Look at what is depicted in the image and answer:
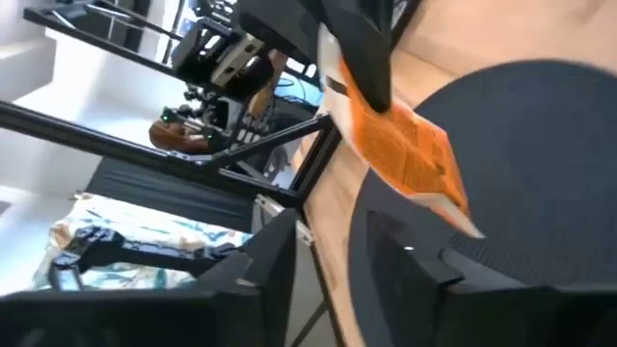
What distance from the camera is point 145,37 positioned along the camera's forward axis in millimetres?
3102

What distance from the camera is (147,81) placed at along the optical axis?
3817mm

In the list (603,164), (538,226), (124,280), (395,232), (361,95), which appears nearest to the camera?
(395,232)

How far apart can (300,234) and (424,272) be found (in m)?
0.576

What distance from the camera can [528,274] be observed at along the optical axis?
0.857 ft

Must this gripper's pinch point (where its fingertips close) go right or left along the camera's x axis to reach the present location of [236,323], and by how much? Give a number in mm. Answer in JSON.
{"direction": "left", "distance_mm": 19}

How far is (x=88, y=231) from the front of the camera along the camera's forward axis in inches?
22.68

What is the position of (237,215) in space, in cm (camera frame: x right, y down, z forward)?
(-75.7, 48.2, 344.3)

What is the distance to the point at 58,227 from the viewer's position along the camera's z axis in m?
2.482

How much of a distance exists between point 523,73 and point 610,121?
0.328 feet

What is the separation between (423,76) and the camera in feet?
1.527

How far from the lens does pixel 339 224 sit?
0.553 meters

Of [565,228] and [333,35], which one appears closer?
[333,35]

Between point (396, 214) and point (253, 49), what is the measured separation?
31.8 centimetres

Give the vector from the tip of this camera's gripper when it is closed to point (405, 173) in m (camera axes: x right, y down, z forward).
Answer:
(0.024, -0.018, -0.001)

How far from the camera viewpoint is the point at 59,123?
0.530 metres

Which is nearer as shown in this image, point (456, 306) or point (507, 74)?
point (456, 306)

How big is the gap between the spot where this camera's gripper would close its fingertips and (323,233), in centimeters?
49.4

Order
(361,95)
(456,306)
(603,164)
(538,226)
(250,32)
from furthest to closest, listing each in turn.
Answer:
(538,226), (603,164), (250,32), (361,95), (456,306)

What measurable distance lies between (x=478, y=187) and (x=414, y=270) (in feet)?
0.986

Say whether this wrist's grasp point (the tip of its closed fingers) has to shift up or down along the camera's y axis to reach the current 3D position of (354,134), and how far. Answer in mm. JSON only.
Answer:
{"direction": "up", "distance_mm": 31}

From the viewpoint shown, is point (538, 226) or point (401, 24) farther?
point (401, 24)

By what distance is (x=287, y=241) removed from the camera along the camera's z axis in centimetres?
8.0

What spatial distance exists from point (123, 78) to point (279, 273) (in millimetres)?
4457

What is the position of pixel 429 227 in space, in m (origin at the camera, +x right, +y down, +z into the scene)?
(0.145, 0.067, 0.369)

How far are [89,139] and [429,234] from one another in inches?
22.80

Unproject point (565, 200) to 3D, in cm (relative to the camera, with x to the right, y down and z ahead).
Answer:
(21.2, 2.3, 25.4)
